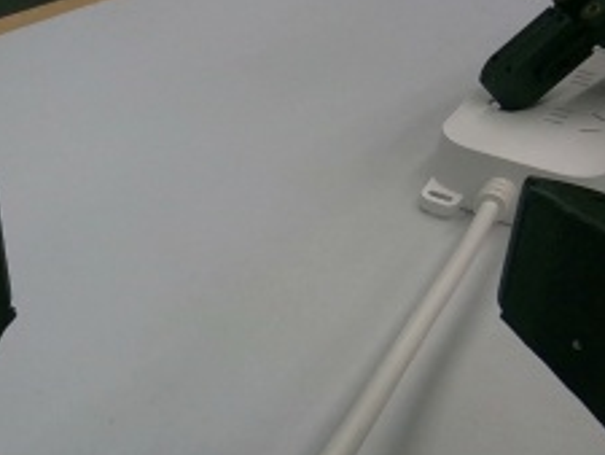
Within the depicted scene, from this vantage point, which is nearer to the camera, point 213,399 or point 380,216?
point 213,399

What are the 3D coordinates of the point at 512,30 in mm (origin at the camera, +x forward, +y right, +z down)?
(439, 145, -139)

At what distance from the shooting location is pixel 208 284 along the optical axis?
0.236m

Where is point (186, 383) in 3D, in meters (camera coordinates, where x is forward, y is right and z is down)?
(0.198, -0.040, 0.054)

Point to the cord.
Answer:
[396,364]

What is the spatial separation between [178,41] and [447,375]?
1.105ft

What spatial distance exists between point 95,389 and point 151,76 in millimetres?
254

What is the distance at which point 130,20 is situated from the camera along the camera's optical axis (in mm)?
480

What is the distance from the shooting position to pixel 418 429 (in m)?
0.188

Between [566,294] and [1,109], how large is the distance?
0.364 metres

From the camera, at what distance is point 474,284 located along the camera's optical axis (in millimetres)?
239

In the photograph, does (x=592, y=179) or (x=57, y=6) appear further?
(x=57, y=6)

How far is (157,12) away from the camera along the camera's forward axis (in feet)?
1.622

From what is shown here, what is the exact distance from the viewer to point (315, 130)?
1.088 ft

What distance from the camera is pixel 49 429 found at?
181 millimetres

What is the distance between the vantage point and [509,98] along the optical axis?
27.8 centimetres

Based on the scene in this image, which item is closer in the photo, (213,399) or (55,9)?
(213,399)

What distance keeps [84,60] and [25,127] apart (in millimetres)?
101
